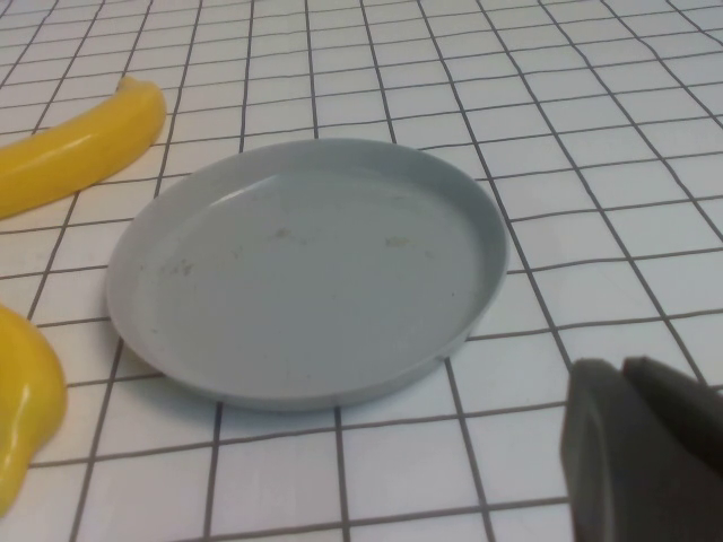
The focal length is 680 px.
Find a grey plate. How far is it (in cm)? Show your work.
Pixel: (306, 271)
Endpoints: (107, 292), (507, 258)
Size in the image = sqrt((507 - 107)**2 + (292 - 258)**2) = 401 px
True size ~ 18.2 cm
Distance = focal length * true size / size in the image = 680 * 18.2 / 401 = 30.9 cm
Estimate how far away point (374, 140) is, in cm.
38.1
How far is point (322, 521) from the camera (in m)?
0.24
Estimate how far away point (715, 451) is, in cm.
8.5
